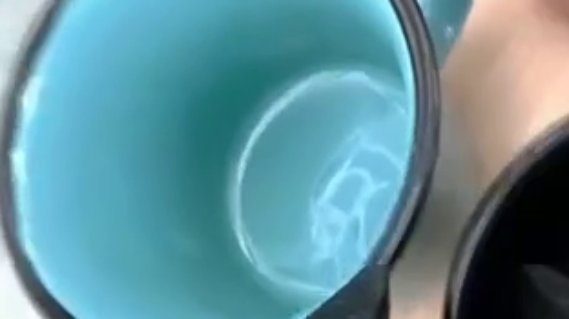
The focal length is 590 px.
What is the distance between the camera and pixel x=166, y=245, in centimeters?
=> I'd estimate 16.3 centimeters.
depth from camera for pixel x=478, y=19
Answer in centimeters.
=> The camera is 21.8 centimeters from pixel x=478, y=19.
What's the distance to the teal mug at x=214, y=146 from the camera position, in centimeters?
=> 17.6 centimeters or so.
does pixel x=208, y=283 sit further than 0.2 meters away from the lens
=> No
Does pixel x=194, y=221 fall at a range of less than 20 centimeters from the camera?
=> Yes
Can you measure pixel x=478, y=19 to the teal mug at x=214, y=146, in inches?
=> Somewhere around 4.5 inches.
